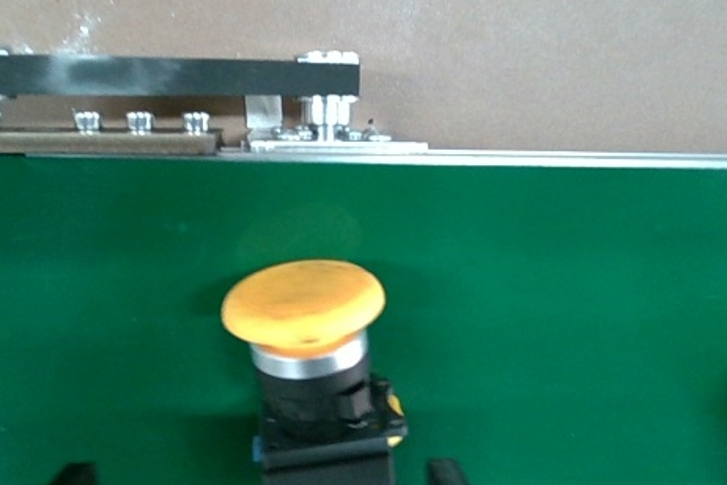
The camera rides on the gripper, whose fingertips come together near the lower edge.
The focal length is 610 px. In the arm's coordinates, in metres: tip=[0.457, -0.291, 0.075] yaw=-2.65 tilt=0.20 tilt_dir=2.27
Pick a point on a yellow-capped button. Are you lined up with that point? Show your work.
Yellow-capped button: pixel (299, 310)
Spot straight below the gripper: (264, 478)
Error right in the image ~ 0.010 m
Error up in the image ~ 0.049 m
Image right, in the arm's axes = (cos(yaw), sin(yaw)) = (cos(-2.65), sin(-2.65)) = (-0.882, -0.472)
Image up, in the arm's axes = (-sin(yaw), cos(yaw)) = (0.472, -0.882)
Move = error right * image right + error up * image up = 0.010 * (-0.882, -0.472) + 0.049 * (0.472, -0.882) = (0.014, -0.048) m
Target = tip + move = (0.457, -0.291) + (0.014, -0.048) = (0.471, -0.339) m
Length of the move = sqrt(0.014**2 + (-0.048)**2) = 0.050 m
Lined up (within 0.02 m)? 0.050 >= 0.02, so no
